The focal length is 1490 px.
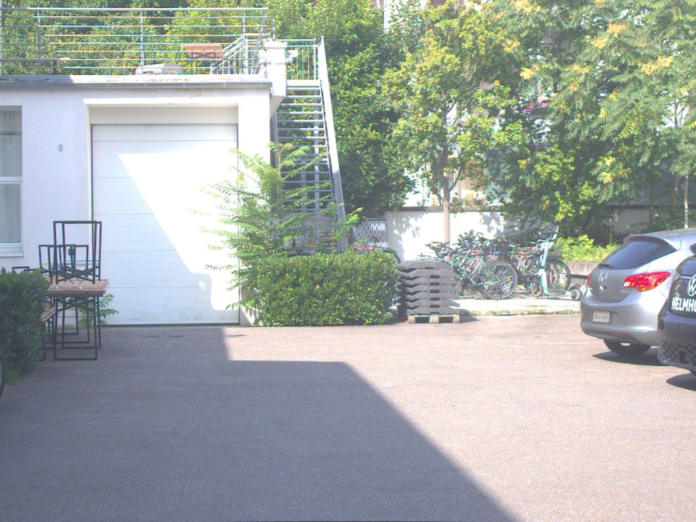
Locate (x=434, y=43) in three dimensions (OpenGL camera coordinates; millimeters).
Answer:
(2175, 5440, -37593)

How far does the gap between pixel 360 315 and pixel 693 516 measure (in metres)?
14.7

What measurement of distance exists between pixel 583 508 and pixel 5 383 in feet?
17.3

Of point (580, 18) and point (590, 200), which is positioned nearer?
point (590, 200)

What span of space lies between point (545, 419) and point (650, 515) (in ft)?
13.5

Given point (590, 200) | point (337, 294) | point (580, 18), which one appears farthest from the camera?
point (580, 18)

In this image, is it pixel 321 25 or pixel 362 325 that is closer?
pixel 362 325

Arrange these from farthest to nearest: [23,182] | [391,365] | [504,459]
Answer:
[23,182]
[391,365]
[504,459]

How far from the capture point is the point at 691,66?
29565mm

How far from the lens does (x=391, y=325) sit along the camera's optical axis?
74.9ft

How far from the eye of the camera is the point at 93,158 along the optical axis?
24.2 metres

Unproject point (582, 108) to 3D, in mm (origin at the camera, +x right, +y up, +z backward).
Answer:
(4867, 3138, -30923)

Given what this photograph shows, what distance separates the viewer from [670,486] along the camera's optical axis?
8994 mm

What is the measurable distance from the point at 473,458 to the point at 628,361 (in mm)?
7407

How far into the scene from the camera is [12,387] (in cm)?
1185

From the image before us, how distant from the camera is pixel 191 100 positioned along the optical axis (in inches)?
955

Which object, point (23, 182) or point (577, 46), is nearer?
point (23, 182)

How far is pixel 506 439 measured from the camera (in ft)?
35.9

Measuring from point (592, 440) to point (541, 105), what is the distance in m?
24.6

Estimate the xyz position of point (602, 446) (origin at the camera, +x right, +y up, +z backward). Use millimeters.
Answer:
(1800, -1306, -10542)

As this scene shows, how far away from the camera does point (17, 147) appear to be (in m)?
24.8

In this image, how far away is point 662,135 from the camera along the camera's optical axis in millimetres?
28831

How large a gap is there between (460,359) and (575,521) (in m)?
9.37
